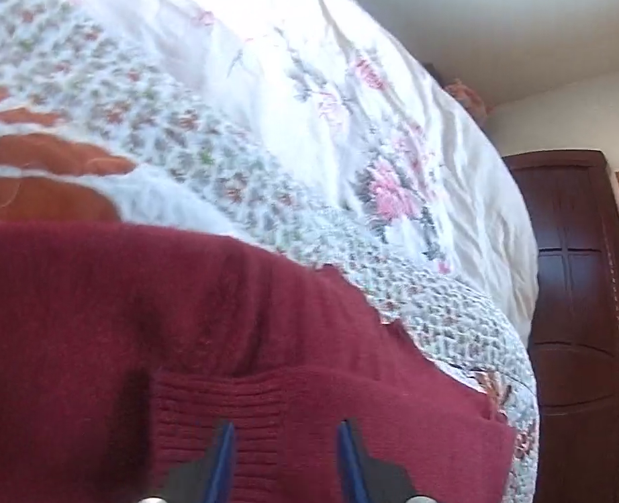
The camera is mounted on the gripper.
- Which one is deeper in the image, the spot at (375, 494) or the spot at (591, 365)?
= spot at (591, 365)
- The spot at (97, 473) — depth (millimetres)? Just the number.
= 126
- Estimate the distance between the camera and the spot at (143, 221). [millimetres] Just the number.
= 178
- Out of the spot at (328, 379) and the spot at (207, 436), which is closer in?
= spot at (207, 436)
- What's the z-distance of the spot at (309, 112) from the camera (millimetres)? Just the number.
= 691
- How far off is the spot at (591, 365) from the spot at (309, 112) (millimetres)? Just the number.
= 1090
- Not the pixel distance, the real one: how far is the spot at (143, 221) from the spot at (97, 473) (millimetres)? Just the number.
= 111
